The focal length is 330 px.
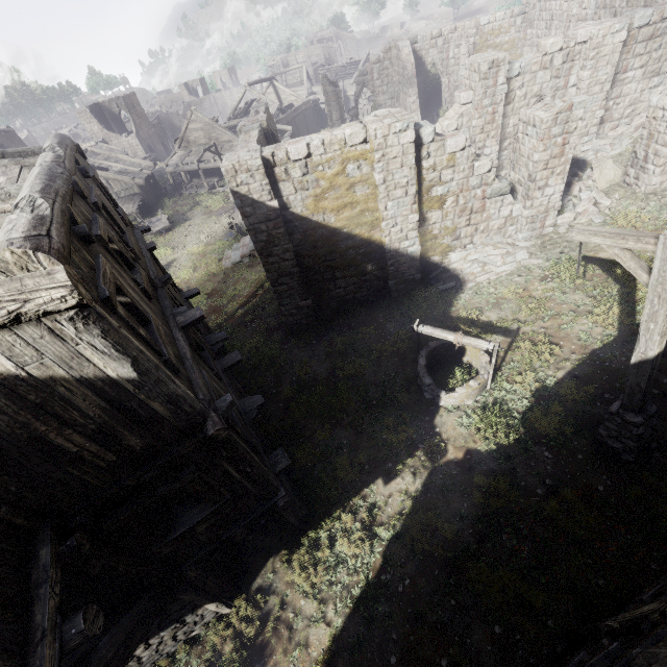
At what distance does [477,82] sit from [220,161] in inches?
853

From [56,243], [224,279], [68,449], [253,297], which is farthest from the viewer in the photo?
[224,279]

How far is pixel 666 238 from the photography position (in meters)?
4.51

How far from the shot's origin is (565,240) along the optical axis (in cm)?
1252

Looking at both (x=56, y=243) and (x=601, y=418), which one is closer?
(x=56, y=243)

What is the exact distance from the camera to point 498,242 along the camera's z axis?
43.5 feet

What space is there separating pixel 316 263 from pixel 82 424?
1032cm

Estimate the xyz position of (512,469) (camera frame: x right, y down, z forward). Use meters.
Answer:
(4.08, 3.11, 7.62)

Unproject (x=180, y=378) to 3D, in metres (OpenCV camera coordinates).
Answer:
(-2.25, 0.67, 4.91)

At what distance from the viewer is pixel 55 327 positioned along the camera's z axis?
3.25 metres

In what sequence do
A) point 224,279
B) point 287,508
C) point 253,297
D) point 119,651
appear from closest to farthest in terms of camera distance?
1. point 119,651
2. point 287,508
3. point 253,297
4. point 224,279

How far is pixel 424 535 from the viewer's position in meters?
7.14

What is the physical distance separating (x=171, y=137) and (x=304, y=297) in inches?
2806

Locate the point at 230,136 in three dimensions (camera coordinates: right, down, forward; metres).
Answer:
(-9.66, -18.58, 31.38)

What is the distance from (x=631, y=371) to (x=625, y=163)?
1388 centimetres

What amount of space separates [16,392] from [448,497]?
7962 millimetres

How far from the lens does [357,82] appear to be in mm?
25094

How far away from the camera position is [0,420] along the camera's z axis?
3383 millimetres

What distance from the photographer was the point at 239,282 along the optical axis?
2073 centimetres

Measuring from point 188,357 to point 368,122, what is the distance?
29.5 feet

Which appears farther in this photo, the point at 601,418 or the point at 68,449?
the point at 601,418

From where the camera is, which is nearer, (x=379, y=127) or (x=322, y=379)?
(x=379, y=127)

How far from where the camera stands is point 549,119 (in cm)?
1040
